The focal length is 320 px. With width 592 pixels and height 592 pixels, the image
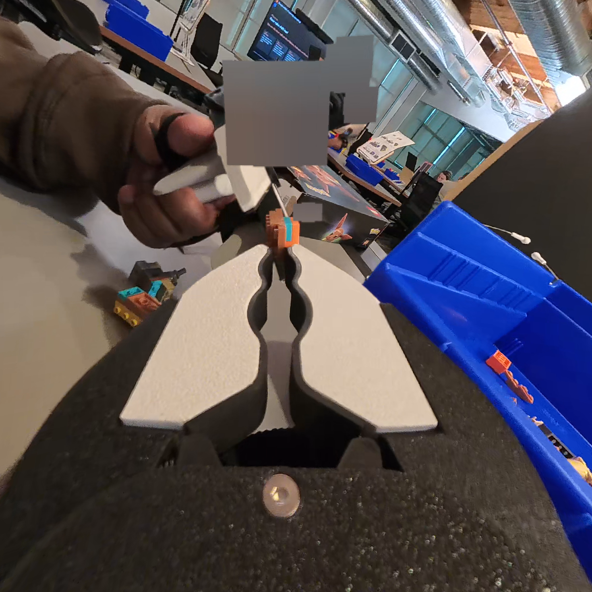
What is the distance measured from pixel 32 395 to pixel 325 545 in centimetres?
17.7

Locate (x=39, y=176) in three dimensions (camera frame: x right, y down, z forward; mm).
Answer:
(-208, -97, 245)

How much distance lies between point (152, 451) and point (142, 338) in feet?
0.098

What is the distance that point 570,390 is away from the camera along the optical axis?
14.05 inches

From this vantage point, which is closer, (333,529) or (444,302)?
(333,529)

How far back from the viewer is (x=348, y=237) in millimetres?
614

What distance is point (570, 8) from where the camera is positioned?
2.740 meters

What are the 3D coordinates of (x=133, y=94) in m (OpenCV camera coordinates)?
(-0.129, -0.160, 0.237)

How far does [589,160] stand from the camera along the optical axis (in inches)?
19.48

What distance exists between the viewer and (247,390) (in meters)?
0.072

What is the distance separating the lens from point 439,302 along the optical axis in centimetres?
27.2

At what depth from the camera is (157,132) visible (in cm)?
20.3

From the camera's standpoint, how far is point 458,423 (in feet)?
0.227

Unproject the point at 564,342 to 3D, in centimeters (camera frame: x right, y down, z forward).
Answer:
(28.4, 4.7, 36.6)

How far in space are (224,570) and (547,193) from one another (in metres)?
0.641

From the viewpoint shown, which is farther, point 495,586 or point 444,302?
point 444,302

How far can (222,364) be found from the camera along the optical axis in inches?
3.01

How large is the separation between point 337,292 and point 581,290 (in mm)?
517

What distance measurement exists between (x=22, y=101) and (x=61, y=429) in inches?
11.09

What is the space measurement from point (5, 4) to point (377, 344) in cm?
70.8

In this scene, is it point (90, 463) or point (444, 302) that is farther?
point (444, 302)
